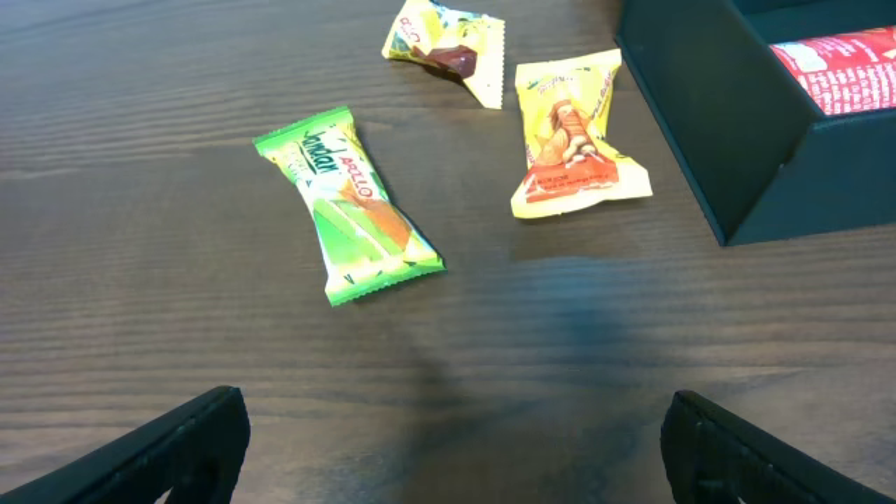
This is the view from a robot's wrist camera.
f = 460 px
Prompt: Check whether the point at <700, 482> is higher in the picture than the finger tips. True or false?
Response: False

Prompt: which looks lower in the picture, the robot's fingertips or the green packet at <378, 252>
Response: The robot's fingertips

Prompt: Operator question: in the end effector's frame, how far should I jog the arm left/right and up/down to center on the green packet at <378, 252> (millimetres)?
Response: left 33 and down 21

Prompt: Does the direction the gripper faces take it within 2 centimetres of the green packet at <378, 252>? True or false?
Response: False

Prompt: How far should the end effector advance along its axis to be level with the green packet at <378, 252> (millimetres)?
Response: 120

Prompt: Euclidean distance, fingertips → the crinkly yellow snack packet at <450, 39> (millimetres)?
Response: 258

